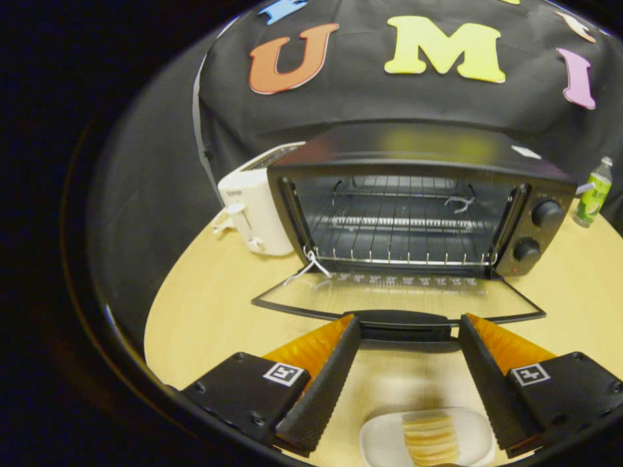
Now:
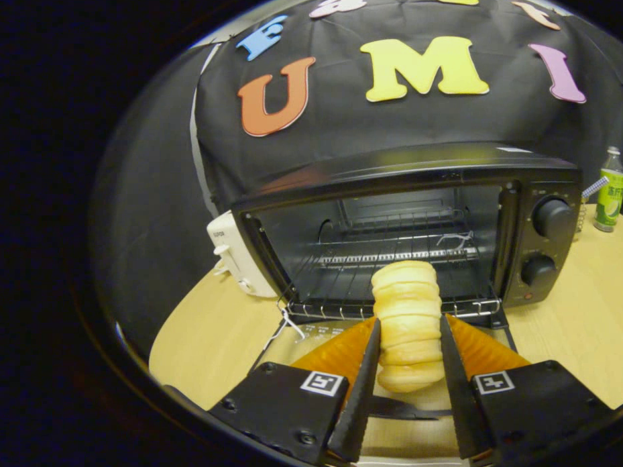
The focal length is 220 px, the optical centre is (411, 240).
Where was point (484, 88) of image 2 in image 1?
[501, 78]
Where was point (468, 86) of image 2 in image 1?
[486, 74]
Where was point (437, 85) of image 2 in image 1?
[456, 67]
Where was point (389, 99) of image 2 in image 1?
[407, 73]
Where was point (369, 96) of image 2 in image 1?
[387, 67]
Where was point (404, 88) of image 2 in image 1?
[423, 64]
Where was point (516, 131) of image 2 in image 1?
[520, 121]
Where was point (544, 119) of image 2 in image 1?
[550, 116]
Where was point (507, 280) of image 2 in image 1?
[502, 255]
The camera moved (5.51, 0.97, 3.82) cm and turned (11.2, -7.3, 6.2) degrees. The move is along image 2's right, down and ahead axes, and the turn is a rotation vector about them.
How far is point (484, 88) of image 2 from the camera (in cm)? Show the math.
Match in image 1: (501, 78)
Lens distortion: too large to triangulate
Depth ≈ 43.1 cm
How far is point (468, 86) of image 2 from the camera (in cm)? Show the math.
Match in image 1: (486, 74)
Lens distortion: too large to triangulate
Depth ≈ 43.4 cm
